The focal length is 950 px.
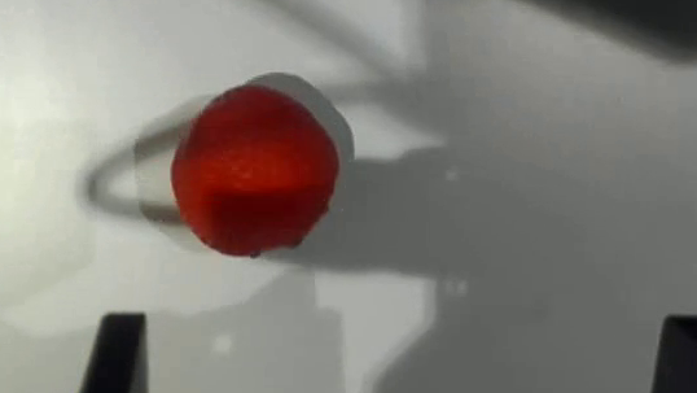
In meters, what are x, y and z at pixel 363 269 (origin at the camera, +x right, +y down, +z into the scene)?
(0.004, 0.022, 0.289)

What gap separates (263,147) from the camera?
23.7 centimetres

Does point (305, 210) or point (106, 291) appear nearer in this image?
point (305, 210)

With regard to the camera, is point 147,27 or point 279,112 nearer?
point 279,112

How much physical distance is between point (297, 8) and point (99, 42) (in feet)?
0.191

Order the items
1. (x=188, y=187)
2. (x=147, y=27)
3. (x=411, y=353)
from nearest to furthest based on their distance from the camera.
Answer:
(x=188, y=187) → (x=147, y=27) → (x=411, y=353)

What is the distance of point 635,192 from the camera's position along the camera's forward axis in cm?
29.6

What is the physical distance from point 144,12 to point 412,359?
0.132 m

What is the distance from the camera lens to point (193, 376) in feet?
0.944

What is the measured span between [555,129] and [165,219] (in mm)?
118

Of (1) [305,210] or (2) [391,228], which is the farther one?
(2) [391,228]

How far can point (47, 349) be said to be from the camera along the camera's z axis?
0.281 meters

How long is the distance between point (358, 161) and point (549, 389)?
0.306 ft

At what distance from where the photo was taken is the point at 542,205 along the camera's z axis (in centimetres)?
29.3

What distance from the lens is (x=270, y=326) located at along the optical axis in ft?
0.946

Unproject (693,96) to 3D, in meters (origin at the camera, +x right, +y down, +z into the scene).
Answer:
(0.099, -0.029, 0.293)

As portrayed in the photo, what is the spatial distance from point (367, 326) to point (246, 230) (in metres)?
0.066

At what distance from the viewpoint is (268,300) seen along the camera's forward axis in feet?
0.942

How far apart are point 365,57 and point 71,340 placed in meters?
0.122

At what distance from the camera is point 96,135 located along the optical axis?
273 mm

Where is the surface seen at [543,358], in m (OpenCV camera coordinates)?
(0.059, 0.050, 0.300)

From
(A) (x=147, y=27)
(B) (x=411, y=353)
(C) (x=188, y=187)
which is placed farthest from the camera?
(B) (x=411, y=353)

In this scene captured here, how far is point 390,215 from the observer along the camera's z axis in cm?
28.8
